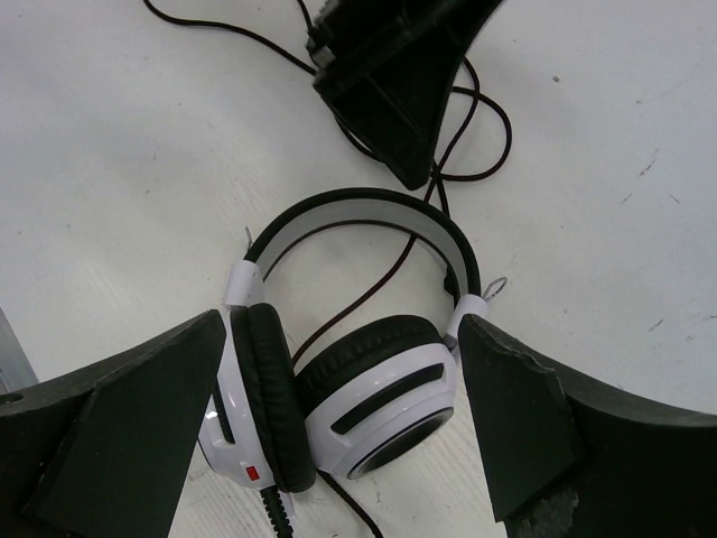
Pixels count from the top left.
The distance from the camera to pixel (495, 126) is 371 millimetres.
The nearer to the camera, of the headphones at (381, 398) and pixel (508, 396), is pixel (508, 396).
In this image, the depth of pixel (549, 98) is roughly 381 millimetres.
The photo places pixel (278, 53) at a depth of 400 millimetres.
